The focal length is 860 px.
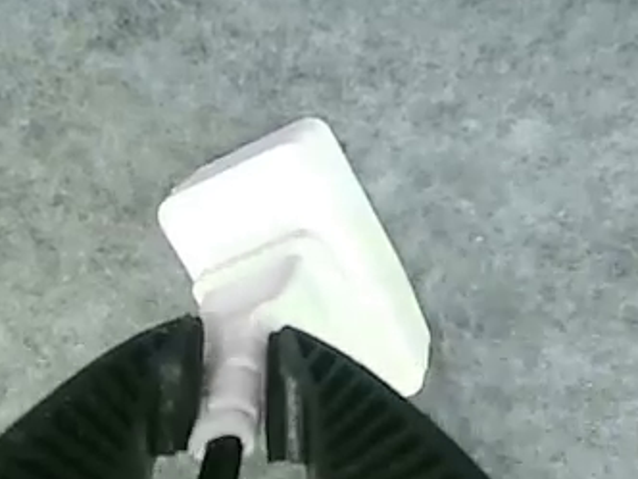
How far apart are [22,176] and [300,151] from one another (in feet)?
0.195

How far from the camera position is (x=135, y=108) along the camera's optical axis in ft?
0.512

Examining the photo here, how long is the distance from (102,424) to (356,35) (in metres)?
0.075

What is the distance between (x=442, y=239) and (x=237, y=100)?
44 mm

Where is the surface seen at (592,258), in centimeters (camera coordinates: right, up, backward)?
(4.7, -0.3, -15.0)

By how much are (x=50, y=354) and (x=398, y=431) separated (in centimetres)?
10.2

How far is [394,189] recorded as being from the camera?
0.152 metres

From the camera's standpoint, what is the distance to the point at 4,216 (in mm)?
172

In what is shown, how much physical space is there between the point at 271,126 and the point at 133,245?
0.039 metres

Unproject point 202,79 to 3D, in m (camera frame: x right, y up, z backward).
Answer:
(-0.021, 0.028, -0.151)

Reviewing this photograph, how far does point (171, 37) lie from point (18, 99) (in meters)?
0.034

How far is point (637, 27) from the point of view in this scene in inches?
5.24

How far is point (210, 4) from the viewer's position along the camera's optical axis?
0.146m

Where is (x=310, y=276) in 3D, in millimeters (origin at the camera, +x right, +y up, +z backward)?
(-1, -6, -143)

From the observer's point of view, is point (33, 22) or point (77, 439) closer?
point (77, 439)

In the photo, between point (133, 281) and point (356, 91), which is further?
point (133, 281)

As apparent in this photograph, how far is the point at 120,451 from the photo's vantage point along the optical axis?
0.103 meters

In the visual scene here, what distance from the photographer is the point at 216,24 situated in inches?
5.78

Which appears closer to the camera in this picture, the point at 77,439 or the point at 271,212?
the point at 77,439

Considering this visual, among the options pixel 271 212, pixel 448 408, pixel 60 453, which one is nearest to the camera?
pixel 60 453

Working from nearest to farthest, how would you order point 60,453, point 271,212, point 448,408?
1. point 60,453
2. point 271,212
3. point 448,408

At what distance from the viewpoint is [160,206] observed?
16.3 cm

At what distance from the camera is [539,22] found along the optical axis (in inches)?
5.34
